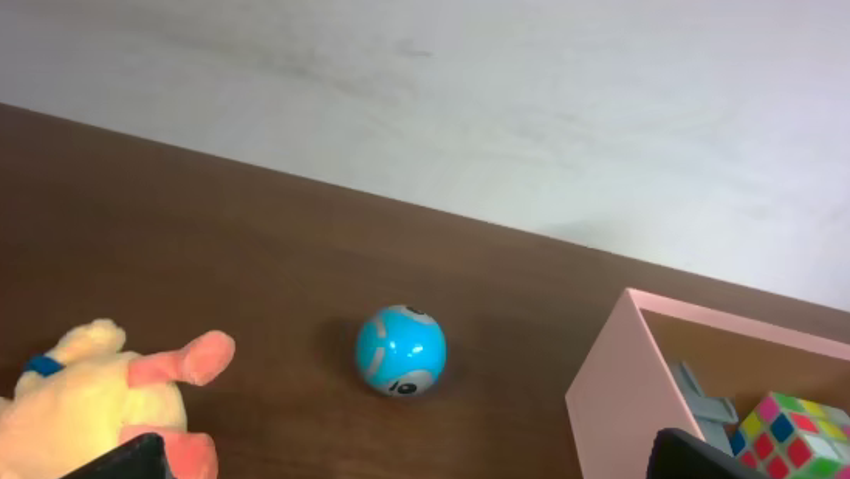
Which of left or right would make the claim 'the coloured puzzle cube at (796,441) isn't on the gripper's ___' the truth, judging by the camera view?
Answer:
left
Imagine walking toward the camera from a point far beyond both objects along its line of sight. Which would you reach first, the plush at (2,444) or the blue ball at (401,354)?
Answer:
the blue ball
If a vertical crop line were drawn between the coloured puzzle cube at (796,441) and the plush at (2,444), which side, right or left, should you keep to retain the plush at (2,444)?
Answer:
left
If the arm was aimed at the blue ball at (401,354) but stopped at the plush at (2,444), on which side of its target did it miss, right or left?
Answer:
left
Would it be correct to say the plush at (2,444) sits farther from the lens than the blue ball at (401,354)?
Answer:
no
